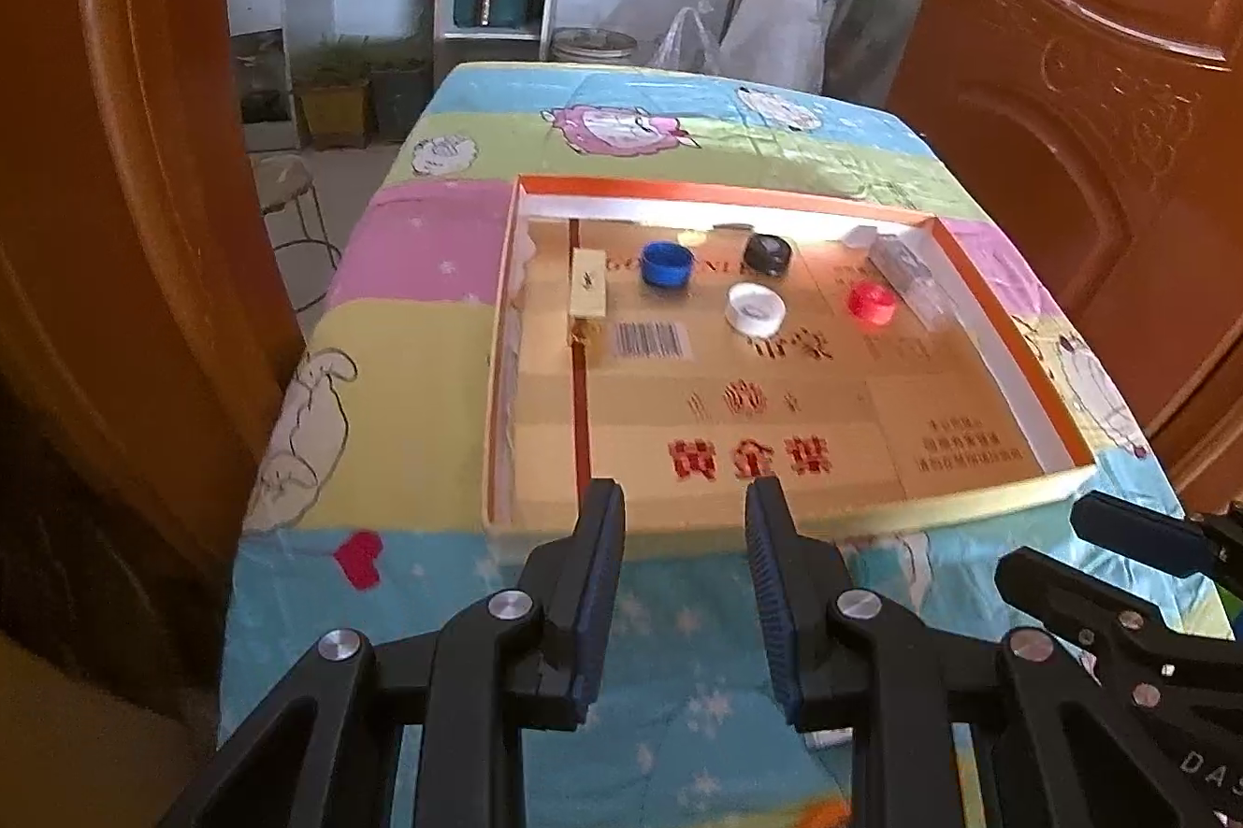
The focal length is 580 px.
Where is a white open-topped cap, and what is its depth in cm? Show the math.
Location: (757, 308)
Edge pixels: (726, 297), (782, 325)
Apparent span = √((782 - 726)² + (325 - 297)²) = 63 px
True span ≈ 3.3 cm
Depth = focal length × true span / apparent span = 580 × 3.3 / 63 = 30.4 cm
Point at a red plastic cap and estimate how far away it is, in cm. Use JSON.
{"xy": [872, 304], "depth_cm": 33.1}
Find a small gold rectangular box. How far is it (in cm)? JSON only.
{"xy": [588, 280], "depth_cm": 28.6}
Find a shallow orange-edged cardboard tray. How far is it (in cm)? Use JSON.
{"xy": [1023, 405], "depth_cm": 30.6}
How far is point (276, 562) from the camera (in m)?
0.17
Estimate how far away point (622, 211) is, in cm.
35.6
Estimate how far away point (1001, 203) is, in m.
0.79
